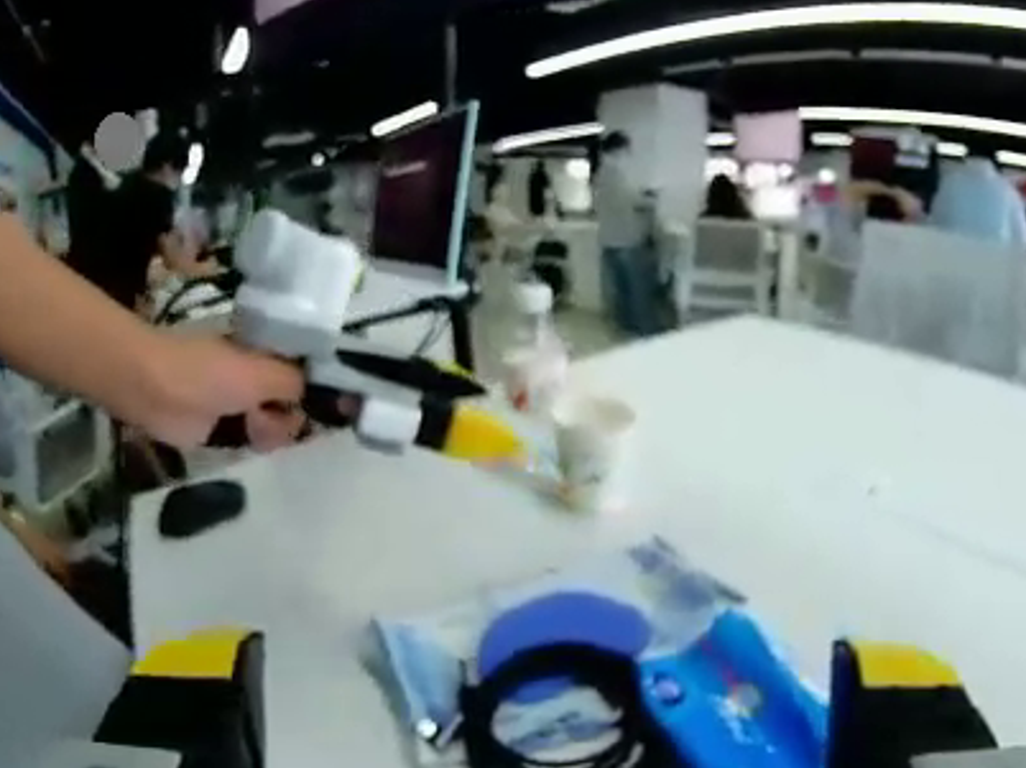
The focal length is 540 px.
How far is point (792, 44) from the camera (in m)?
3.983
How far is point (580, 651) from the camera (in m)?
0.287
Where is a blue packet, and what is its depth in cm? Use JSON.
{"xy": [743, 725], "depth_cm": 22.3}
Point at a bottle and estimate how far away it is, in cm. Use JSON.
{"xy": [532, 363], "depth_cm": 48.7}
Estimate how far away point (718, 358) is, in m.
0.844
